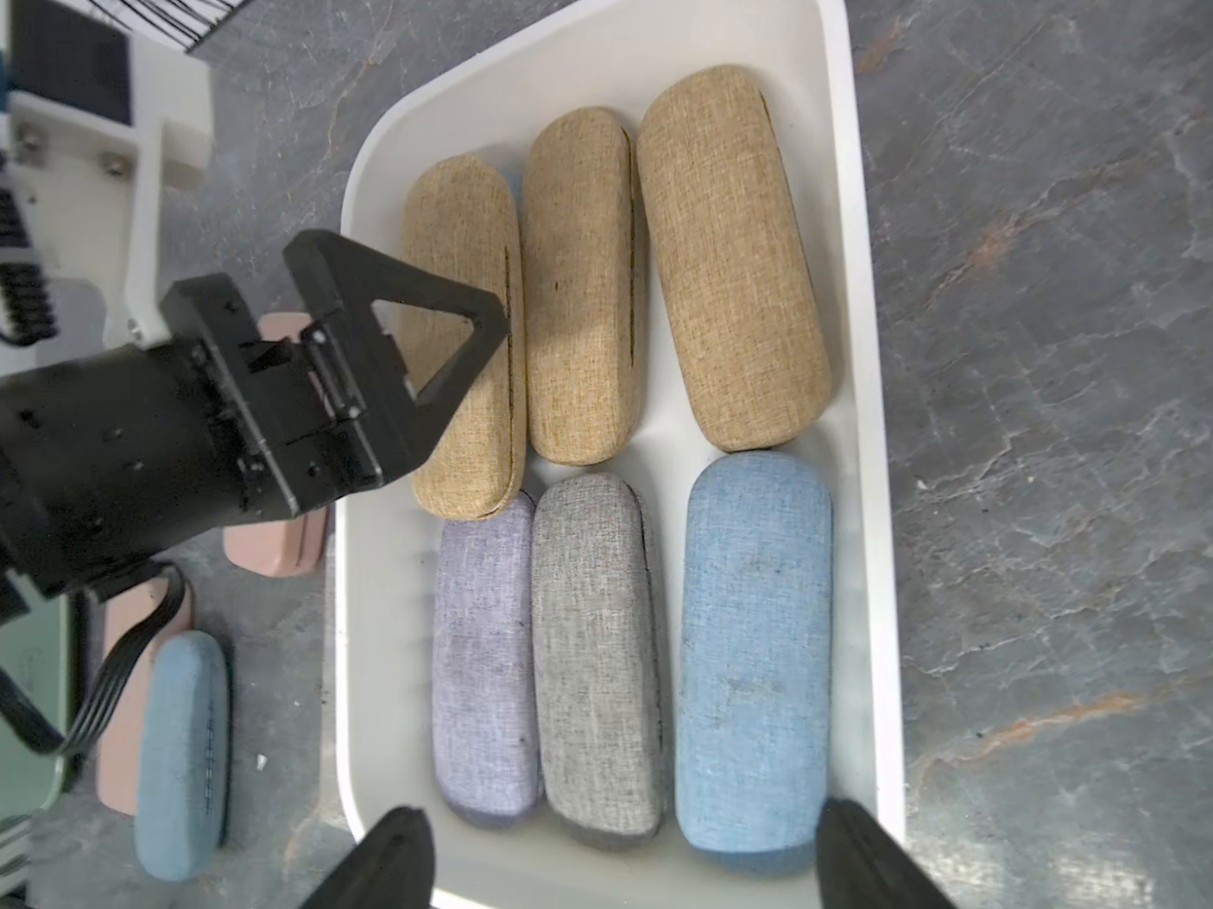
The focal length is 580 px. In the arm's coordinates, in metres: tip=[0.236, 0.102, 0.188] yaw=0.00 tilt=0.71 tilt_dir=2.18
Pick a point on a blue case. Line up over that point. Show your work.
Blue case: at (753, 710)
Where the gripper would land: (794, 682)
Gap right in the picture ≈ -0.016 m
Gap up in the picture ≈ -0.011 m
Picture right, in the arm's axes = (cos(yaw), sin(yaw)) = (cos(0.00), sin(0.00)) = (1.000, 0.000)
Picture up, in the arm's axes = (-sin(yaw), cos(yaw)) = (0.000, 1.000)
Move = gap right * picture right + gap up * picture up = -0.016 * (1.000, 0.000) + (-0.011) * (0.000, 1.000) = (-0.016, -0.011) m
Target = tip + move = (0.236, 0.102) + (-0.016, -0.011) = (0.220, 0.091) m
Distance to move = sqrt((-0.016)^2 + (-0.011)^2) = 0.019 m
Already lined up (within 0.02 m)? 0.019 < 0.02, so yes
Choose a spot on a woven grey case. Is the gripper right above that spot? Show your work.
Woven grey case: at (591, 574)
Where the gripper would land: (794, 682)
Gap right in the picture ≈ -0.086 m
Gap up in the picture ≈ 0.038 m
Picture right, in the arm's axes = (cos(yaw), sin(yaw)) = (cos(0.00), sin(0.00)) = (1.000, 0.000)
Picture up, in the arm's axes = (-sin(yaw), cos(yaw)) = (0.000, 1.000)
Move = gap right * picture right + gap up * picture up = -0.086 * (1.000, 0.000) + 0.038 * (0.000, 1.000) = (-0.086, 0.038) m
Target = tip + move = (0.236, 0.102) + (-0.086, 0.038) = (0.150, 0.140) m
Distance to move = sqrt((-0.086)^2 + 0.038^2) = 0.094 m
Lined up (within 0.02 m)? 0.094 >= 0.02, so no
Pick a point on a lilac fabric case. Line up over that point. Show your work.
Lilac fabric case: at (488, 772)
Where the gripper would land: (794, 682)
Gap right in the picture ≈ -0.143 m
Gap up in the picture ≈ -0.050 m
Picture right, in the arm's axes = (cos(yaw), sin(yaw)) = (cos(0.00), sin(0.00)) = (1.000, 0.000)
Picture up, in the arm's axes = (-sin(yaw), cos(yaw)) = (0.000, 1.000)
Move = gap right * picture right + gap up * picture up = -0.143 * (1.000, 0.000) + (-0.050) * (0.000, 1.000) = (-0.143, -0.050) m
Target = tip + move = (0.236, 0.102) + (-0.143, -0.050) = (0.093, 0.052) m
Distance to move = sqrt((-0.143)^2 + (-0.050)^2) = 0.151 m
Already lined up (within 0.02 m)? 0.151 >= 0.02, so no
